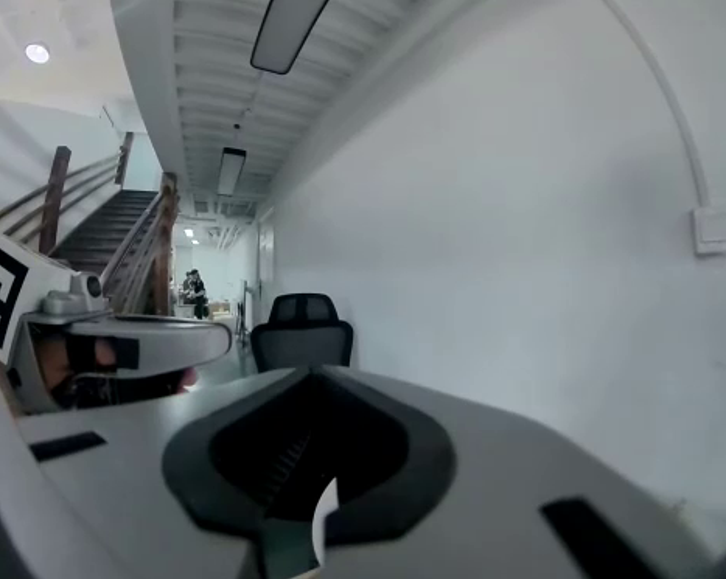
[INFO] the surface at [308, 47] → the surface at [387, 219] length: 111.3 cm
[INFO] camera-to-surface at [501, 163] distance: 60.6 cm
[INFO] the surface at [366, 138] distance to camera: 110.3 cm
